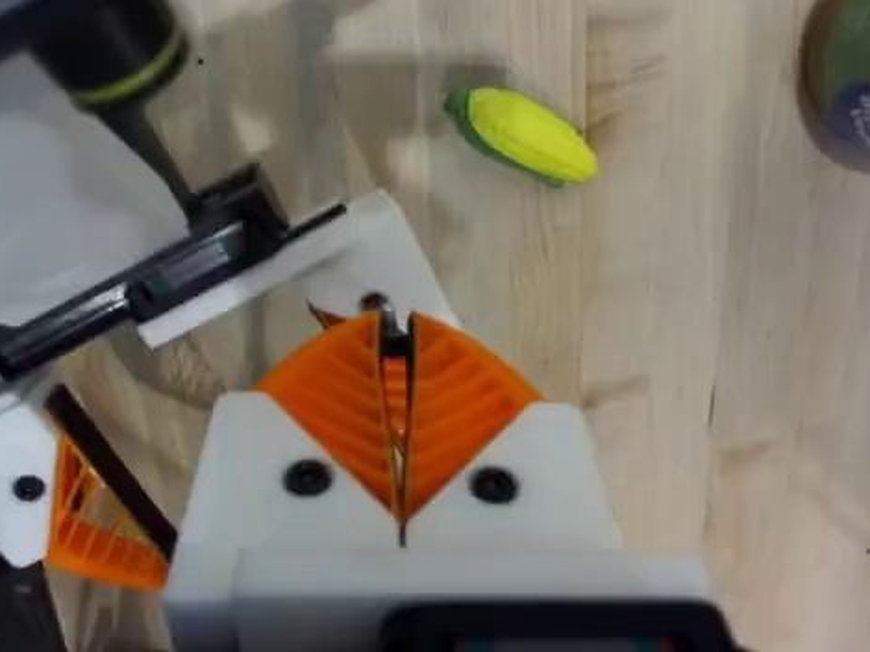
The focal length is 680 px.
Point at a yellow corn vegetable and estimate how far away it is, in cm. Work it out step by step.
Pixel: (513, 130)
Edge pixels: (447, 98), (597, 166)
Apparent size = sqrt((597 - 447)^2 + (166 - 98)^2) = 165 px
Actual size: about 9.0 cm
Distance from the camera = focal length * actual size / apparent size = 680 * 9.0 / 165 = 37.1 cm
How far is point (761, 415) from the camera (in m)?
0.46
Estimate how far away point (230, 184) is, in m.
0.22
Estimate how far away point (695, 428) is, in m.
0.46
